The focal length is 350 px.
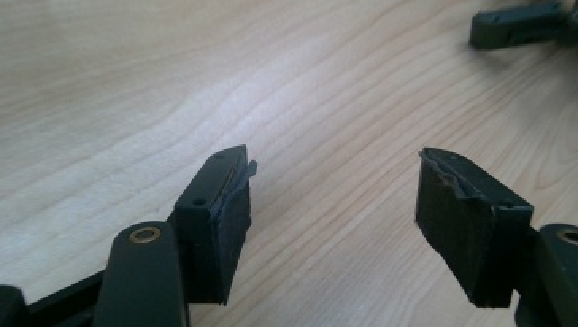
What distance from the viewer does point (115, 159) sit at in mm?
118

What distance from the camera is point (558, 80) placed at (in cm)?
22.4

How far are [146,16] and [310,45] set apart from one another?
0.230ft

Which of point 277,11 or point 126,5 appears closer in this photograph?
point 126,5

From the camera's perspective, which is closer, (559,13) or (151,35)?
(151,35)

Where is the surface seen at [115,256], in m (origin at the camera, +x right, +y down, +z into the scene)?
(-0.032, 0.017, 0.064)

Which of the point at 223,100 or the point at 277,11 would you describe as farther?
the point at 277,11

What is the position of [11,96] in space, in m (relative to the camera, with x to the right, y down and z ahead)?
(-0.089, -0.022, 0.113)

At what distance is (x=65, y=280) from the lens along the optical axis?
10.3 centimetres

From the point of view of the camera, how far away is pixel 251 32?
0.152m

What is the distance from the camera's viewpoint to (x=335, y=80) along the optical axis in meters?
0.160

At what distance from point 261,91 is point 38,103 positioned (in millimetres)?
77

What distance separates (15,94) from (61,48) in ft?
0.072

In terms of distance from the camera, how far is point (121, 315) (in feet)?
0.169

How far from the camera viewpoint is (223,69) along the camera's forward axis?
0.466ft

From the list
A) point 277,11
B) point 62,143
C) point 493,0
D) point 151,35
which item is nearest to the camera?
point 62,143

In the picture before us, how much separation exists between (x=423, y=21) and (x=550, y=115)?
10.2 centimetres

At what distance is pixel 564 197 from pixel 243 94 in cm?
19.0

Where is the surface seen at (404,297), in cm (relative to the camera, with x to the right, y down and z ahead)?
(4.7, 5.5, 13.9)

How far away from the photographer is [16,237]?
10.2 centimetres

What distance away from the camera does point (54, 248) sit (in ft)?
0.343

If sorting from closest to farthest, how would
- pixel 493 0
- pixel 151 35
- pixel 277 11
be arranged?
pixel 151 35 < pixel 277 11 < pixel 493 0

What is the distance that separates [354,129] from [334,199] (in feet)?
0.115
